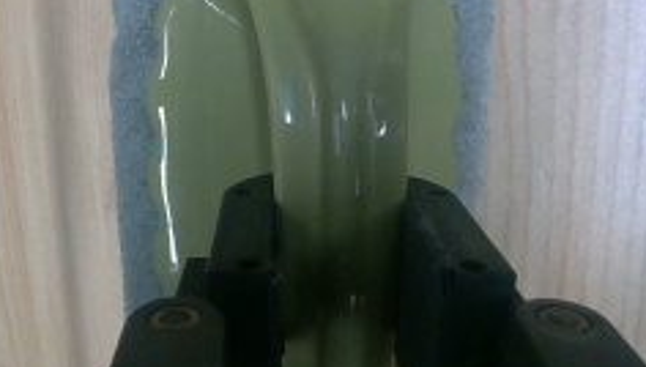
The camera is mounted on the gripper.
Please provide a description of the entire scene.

A black two-jaw gripper is positioned around the glossy green handle of what appears to be a scrubber. The green body has a grey, rough-textured pad beneath it. The background is a pale surface with a wood grain pattern.

What's the z-distance of the scrubber @ <316, 45> from the camera, in inches?

3.7 inches or so.

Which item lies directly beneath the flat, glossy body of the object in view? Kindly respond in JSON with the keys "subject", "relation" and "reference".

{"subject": "grey rough-textured pad", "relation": "under", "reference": "glossy green body"}

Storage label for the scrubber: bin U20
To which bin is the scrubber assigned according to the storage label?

Bin U20.

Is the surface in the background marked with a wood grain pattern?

Yes, the surface shows a wood grain pattern.

Distance, the spot at pixel <398, 162> to the spot at pixel <592, 239>, in inches?

I'd say 3.8 inches.

how far is the spot at pixel <9, 294> from the scrubber @ <316, 45> in real life
Measure in inches.

That's roughly 7.1 inches.

